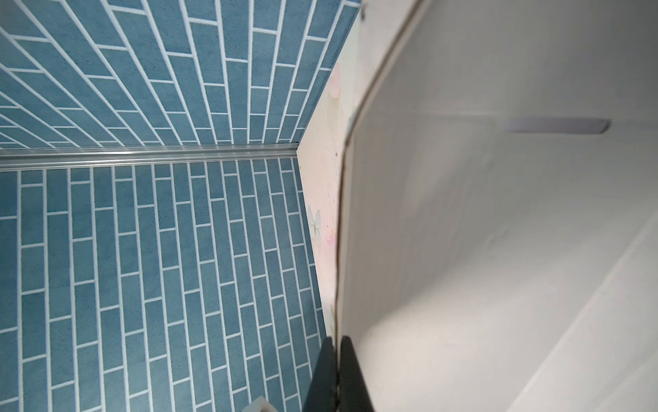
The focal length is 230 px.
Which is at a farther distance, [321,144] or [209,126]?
[209,126]

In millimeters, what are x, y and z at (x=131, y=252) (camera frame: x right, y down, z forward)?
(-493, 84, 560)

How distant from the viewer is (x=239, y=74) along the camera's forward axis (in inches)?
16.51

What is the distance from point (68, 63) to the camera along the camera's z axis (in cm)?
33.9

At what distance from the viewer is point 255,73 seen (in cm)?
42.4

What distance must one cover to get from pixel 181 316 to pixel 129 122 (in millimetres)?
429

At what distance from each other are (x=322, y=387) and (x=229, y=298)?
63.8cm

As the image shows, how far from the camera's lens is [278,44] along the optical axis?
1.234 feet

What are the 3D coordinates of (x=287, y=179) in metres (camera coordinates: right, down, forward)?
(-0.150, -0.106, 0.731)

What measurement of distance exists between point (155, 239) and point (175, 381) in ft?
1.05

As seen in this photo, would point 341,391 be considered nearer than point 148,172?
Yes

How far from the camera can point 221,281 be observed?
620 millimetres

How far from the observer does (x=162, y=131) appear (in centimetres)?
54.0

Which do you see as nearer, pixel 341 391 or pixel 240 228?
pixel 341 391

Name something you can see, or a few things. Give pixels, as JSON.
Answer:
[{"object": "paper box", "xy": [498, 249]}]

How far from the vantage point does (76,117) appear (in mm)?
444

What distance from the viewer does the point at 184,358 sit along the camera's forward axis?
0.56m

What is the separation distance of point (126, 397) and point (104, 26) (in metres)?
0.66
